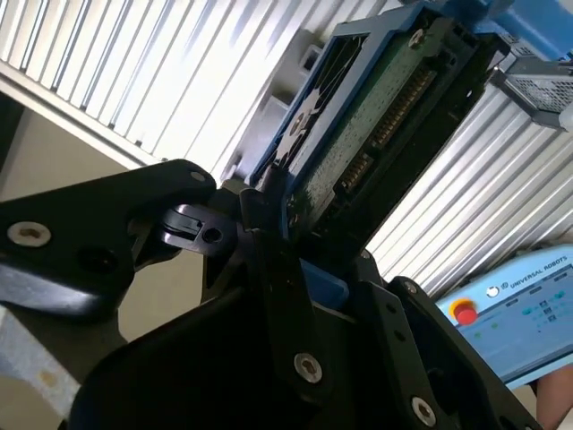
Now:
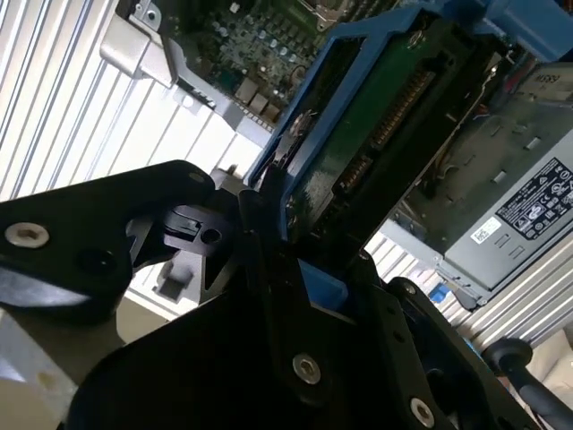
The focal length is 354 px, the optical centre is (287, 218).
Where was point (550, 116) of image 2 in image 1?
out of view
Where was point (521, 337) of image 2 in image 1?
out of view
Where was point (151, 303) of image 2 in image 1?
hidden
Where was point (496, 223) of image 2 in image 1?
out of view
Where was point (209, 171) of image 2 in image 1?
[293, 34]
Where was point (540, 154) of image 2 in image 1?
out of view
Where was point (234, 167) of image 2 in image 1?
[322, 28]
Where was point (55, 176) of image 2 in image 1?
[110, 43]
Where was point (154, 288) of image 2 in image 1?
hidden
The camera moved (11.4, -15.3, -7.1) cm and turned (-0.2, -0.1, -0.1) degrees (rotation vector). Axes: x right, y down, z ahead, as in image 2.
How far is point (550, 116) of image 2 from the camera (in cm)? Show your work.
In image 1: out of view, so can't triangulate
Depth ≈ 31.2 cm
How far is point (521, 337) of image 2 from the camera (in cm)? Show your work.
In image 1: out of view, so can't triangulate
Depth ≈ 57.8 cm
